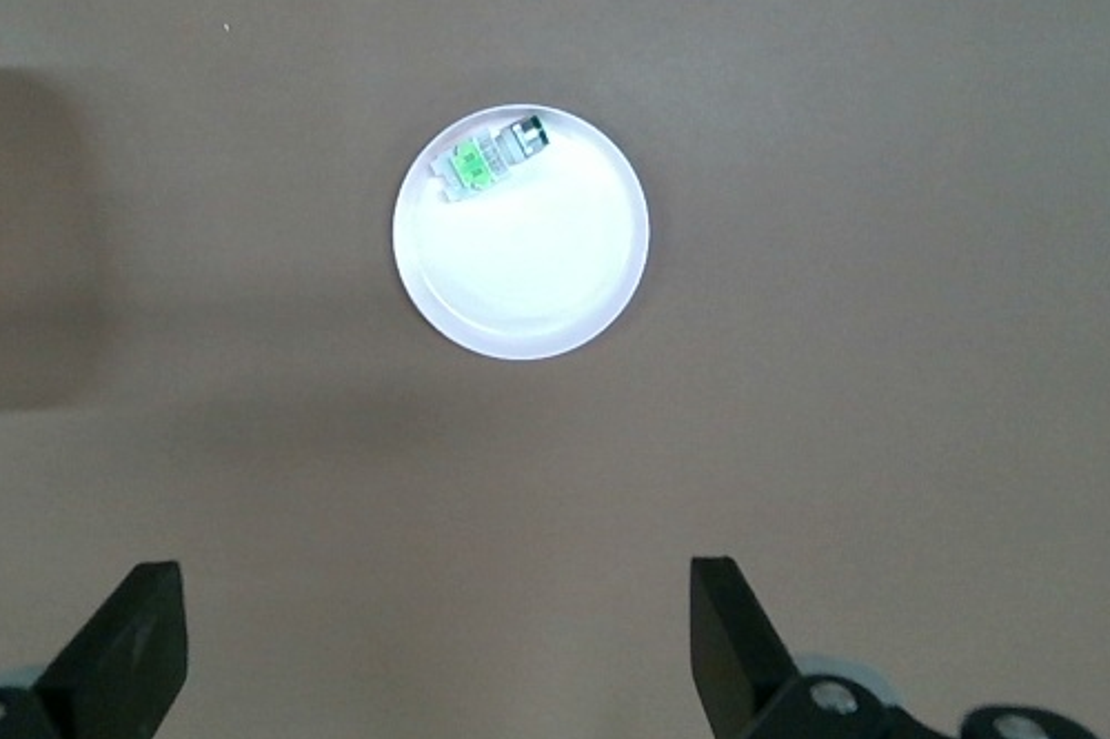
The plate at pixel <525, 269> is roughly 7.3 inches across.
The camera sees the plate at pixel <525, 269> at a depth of 25.1 inches.
